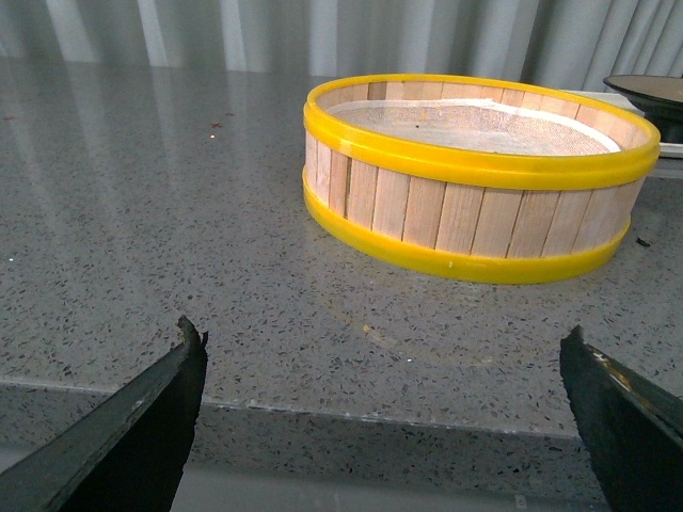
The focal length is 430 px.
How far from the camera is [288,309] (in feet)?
0.64

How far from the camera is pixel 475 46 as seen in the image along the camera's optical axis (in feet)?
2.31

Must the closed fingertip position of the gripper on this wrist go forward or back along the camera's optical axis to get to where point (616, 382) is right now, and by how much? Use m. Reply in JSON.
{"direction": "back", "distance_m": 0.021}

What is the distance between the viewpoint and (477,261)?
8.36 inches

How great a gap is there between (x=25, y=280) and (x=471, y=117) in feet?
1.13

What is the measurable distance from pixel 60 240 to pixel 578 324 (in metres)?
0.28

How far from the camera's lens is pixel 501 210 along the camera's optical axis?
198 millimetres

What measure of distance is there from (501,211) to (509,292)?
1.70 inches

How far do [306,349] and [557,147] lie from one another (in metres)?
0.26

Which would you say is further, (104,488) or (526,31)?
(526,31)

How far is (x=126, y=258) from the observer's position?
22.8cm

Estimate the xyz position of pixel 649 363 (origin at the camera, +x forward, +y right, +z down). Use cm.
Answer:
(17.6, 12.9, 4.2)

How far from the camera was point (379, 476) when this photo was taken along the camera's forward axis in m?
0.16

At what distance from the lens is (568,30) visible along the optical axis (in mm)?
663

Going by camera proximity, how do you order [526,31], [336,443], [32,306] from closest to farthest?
[336,443], [32,306], [526,31]

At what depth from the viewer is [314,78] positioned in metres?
0.73

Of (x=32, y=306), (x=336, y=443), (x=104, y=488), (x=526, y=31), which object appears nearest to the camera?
(x=104, y=488)

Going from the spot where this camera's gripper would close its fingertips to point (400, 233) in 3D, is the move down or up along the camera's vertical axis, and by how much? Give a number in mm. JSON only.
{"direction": "up", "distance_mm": 36}

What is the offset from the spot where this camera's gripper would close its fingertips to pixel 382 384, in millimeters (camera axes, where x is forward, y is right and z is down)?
(59, 7, 25)

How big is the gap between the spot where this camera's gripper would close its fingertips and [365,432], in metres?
0.06

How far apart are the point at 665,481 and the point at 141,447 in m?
0.09

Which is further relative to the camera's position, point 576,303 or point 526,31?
point 526,31

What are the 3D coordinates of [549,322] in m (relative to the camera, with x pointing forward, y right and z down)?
(0.195, 0.096, 0.028)

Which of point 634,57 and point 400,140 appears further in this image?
point 634,57

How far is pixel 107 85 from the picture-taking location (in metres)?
0.62

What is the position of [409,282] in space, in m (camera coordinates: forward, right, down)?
(0.218, 0.035, 0.010)

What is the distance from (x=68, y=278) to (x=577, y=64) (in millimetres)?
770
